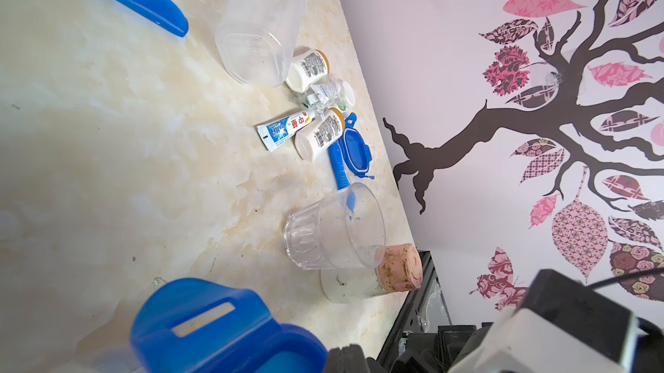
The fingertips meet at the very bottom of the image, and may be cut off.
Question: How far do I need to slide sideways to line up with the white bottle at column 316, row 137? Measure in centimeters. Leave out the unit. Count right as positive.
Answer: -3.4

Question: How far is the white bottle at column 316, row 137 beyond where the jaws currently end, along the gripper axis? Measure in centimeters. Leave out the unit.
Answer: 29.3

